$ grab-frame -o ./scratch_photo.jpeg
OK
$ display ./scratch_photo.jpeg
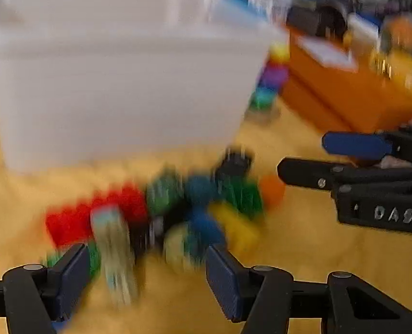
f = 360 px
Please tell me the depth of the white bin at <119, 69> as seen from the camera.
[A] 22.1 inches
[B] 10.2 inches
B
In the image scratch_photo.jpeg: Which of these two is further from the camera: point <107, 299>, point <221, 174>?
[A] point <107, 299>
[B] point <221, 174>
B
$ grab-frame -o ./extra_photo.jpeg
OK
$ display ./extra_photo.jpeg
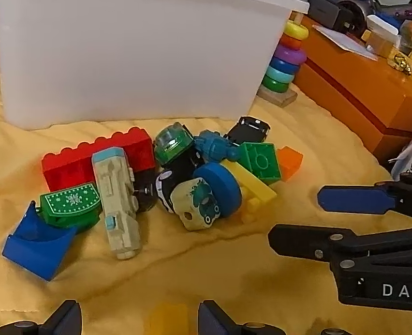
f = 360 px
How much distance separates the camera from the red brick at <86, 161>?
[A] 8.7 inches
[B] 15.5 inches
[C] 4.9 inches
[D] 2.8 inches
A
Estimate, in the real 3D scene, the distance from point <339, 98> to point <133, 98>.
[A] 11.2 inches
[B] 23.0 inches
A
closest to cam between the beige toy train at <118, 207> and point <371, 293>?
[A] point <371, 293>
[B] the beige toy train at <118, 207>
A
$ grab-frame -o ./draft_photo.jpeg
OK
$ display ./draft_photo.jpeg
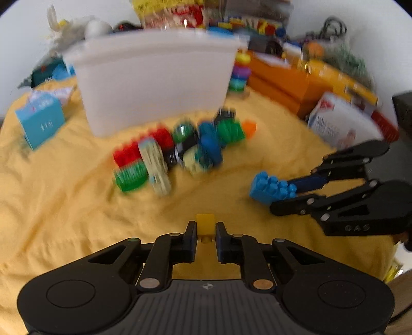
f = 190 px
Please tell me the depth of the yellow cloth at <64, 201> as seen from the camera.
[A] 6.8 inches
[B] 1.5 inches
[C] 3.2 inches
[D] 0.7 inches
A
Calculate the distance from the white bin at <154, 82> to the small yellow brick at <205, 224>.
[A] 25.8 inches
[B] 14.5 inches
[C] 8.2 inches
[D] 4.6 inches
C
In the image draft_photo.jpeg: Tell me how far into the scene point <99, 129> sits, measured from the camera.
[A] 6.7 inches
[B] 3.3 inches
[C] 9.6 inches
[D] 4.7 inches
C
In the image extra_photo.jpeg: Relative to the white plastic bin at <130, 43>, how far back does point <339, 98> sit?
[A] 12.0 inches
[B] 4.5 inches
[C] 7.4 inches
C
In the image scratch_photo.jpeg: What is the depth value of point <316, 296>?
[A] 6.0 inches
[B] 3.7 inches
B
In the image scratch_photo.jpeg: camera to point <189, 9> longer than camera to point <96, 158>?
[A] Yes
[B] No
A
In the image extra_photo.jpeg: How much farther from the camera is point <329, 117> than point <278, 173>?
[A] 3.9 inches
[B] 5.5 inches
B
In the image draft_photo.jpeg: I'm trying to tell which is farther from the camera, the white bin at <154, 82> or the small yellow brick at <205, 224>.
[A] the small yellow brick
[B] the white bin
B
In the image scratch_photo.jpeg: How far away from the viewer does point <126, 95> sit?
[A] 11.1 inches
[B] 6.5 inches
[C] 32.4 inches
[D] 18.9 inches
A
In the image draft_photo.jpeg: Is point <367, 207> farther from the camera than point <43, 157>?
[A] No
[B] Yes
A
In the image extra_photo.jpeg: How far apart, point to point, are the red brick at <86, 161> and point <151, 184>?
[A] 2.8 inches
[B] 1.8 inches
B
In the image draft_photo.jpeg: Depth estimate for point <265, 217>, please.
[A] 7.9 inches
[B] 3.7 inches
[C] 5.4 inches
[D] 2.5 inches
A
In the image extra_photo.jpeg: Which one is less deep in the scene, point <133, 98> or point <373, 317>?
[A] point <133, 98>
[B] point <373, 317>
B
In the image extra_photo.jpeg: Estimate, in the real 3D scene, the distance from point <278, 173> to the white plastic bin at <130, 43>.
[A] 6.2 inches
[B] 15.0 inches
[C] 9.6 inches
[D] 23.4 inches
A
